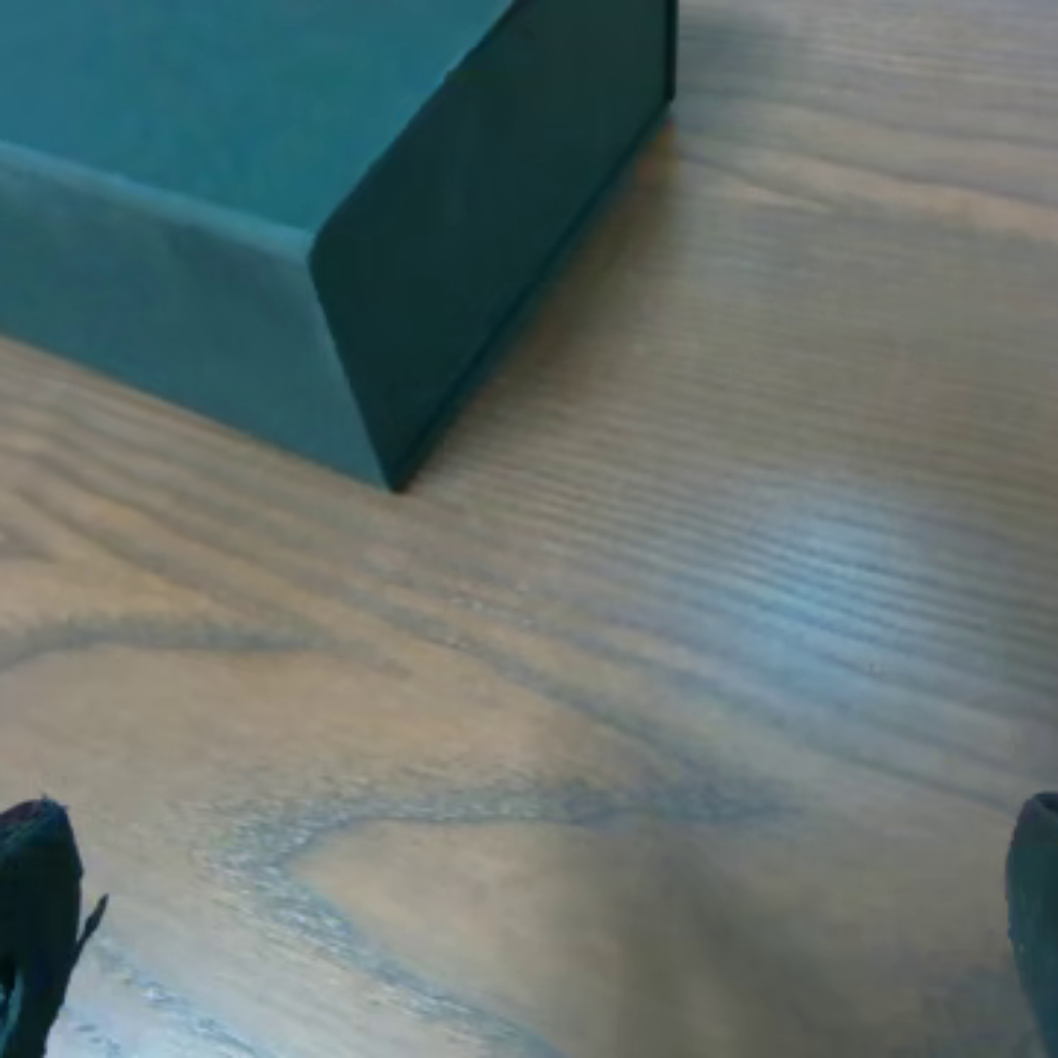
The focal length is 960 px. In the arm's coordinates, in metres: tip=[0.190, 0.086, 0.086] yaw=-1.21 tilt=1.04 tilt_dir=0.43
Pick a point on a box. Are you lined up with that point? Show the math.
Box: at (248, 195)
Where the gripper would land if lowered vertically: (592, 1018)
Offset right in the picture ≈ -0.056 m
Offset up in the picture ≈ 0.131 m
Picture right, in the arm's axes = (cos(yaw), sin(yaw)) = (cos(-1.21), sin(-1.21)) = (0.353, -0.936)
Picture up, in the arm's axes = (-sin(yaw), cos(yaw)) = (0.936, 0.353)
Move = offset right × picture right + offset up × picture up = -0.056 × (0.353, -0.936) + 0.131 × (0.936, 0.353) = (0.103, 0.099) m
New position = tip + move = (0.190, 0.086) + (0.103, 0.099) = (0.293, 0.185) m
Distance to move = √(0.103² + 0.099²) = 0.143 m
Lined up (within 0.02 m)? 0.143 ≥ 0.02, so no
